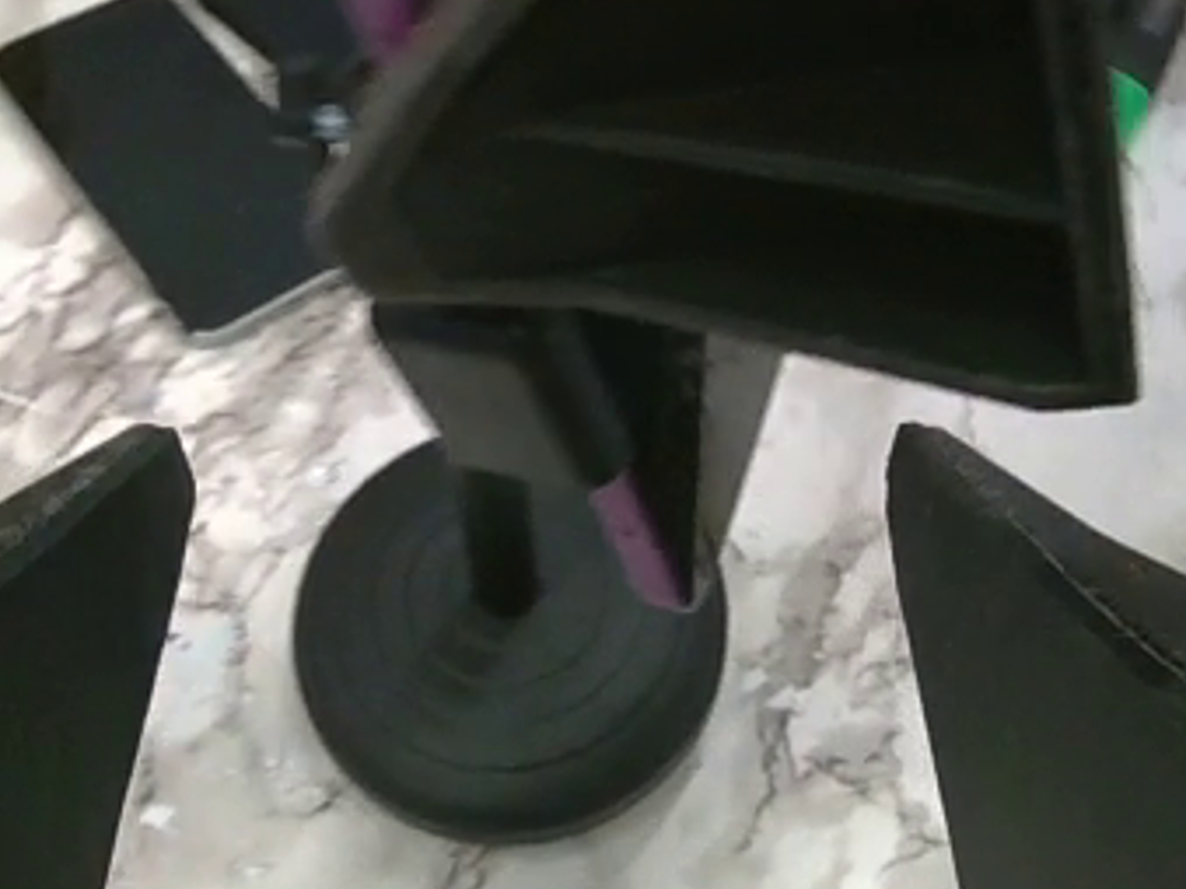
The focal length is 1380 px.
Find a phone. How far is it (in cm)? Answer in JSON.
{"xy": [148, 120], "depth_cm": 45.9}
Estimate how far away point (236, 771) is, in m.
0.344
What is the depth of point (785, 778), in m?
0.359
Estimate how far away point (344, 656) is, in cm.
34.8
